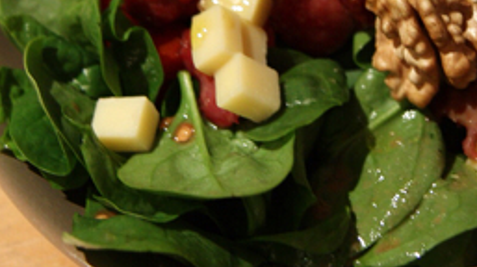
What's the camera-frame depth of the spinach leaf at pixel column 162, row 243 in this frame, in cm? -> 21.8 centimetres from the camera.
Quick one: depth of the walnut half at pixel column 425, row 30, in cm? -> I'd estimate 23.8 centimetres.
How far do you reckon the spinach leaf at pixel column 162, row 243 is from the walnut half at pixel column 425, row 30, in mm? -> Approximately 75 millimetres.
